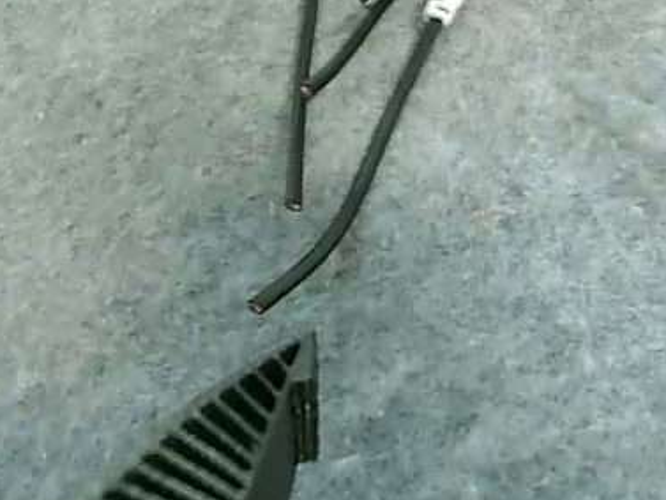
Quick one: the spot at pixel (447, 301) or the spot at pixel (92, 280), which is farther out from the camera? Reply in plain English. I'd go with the spot at pixel (92, 280).
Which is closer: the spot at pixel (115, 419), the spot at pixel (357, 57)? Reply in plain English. The spot at pixel (115, 419), it seems.
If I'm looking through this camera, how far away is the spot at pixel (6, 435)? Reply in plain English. I'd estimate 23.3 cm.
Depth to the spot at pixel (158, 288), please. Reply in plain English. Maybe 24.4 cm.
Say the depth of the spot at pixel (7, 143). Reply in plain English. Looks like 29.1 cm.
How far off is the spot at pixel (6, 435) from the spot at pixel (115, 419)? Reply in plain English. My estimate is 3.4 cm.
